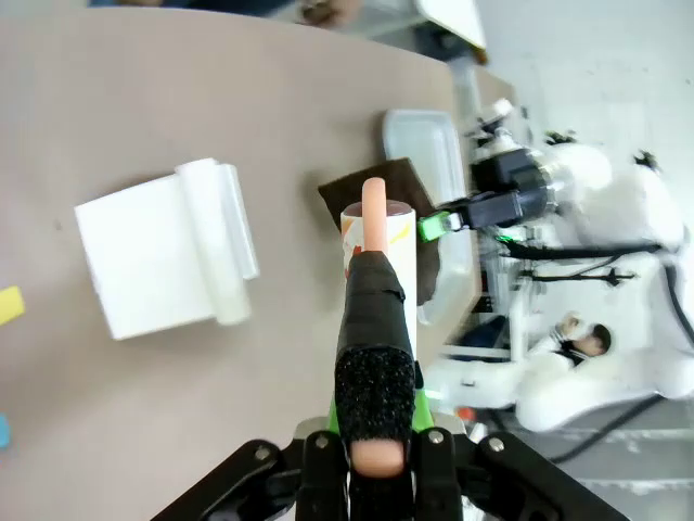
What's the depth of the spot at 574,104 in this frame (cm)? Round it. 280cm
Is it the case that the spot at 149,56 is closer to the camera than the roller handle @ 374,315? No
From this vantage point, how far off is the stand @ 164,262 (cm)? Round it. 25cm
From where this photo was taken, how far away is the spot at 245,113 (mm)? 363mm
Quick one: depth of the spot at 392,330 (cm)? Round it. 11cm
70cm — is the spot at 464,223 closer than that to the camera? Yes
